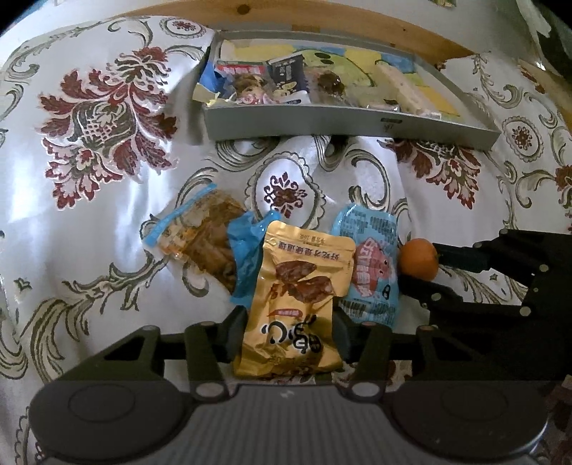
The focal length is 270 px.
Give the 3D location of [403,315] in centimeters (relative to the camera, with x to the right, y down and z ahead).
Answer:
(8.6, 5.1, 18.2)

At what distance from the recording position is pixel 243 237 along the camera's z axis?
169mm

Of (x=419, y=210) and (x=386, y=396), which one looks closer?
(x=386, y=396)

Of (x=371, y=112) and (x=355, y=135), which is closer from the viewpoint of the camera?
(x=371, y=112)

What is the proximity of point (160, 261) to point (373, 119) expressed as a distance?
0.705 ft

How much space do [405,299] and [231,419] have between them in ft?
0.567

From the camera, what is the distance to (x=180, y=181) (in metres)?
0.210

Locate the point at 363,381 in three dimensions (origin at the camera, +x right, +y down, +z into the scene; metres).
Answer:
(0.020, 0.035, 0.062)

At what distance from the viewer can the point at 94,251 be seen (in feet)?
0.470

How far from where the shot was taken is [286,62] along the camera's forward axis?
0.942 feet

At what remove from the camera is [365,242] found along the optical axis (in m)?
0.188

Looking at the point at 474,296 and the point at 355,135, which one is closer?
the point at 474,296

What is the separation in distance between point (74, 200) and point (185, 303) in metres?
0.116

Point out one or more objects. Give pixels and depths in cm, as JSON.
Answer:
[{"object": "cloth", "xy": [107, 221], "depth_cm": 15.5}, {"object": "gold pouch", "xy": [298, 304], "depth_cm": 15.0}, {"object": "tray", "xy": [339, 125], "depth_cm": 22.0}]

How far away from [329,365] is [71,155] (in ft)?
0.794

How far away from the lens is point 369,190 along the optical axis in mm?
206

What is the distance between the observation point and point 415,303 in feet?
0.611

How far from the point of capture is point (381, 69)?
27.8cm
